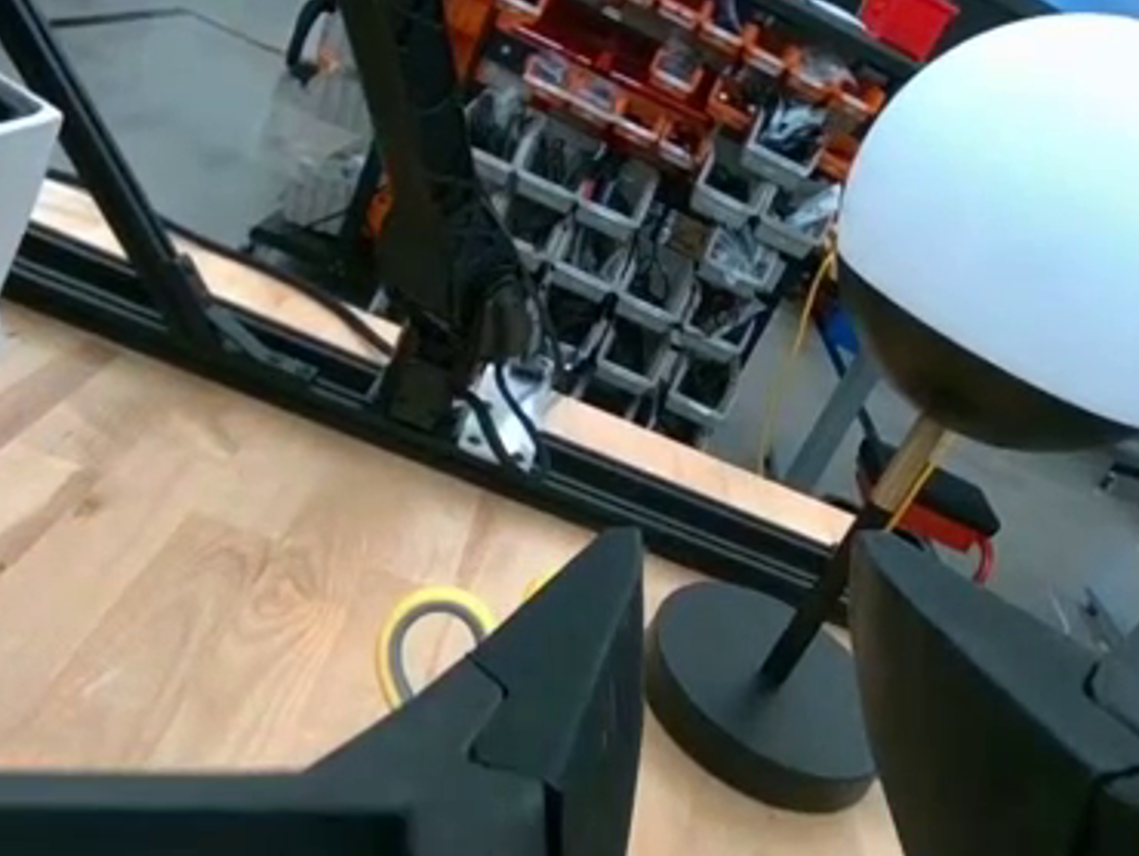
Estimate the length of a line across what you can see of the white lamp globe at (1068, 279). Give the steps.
Physical span ≈ 18.5 cm
Edges: (1068, 16), (1068, 448)
Span in the image = 448 - 16 = 432 px
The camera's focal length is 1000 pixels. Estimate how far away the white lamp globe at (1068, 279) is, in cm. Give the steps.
Distance from the camera = focal length * physical span / span in the image = 1000 * 18.5 / 432 = 42.8 cm
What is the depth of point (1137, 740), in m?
0.061
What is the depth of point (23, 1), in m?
0.528
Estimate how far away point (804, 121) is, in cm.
212.4
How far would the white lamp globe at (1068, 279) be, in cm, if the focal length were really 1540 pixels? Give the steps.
Distance from the camera = focal length * physical span / span in the image = 1540 * 18.5 / 432 = 65.9 cm
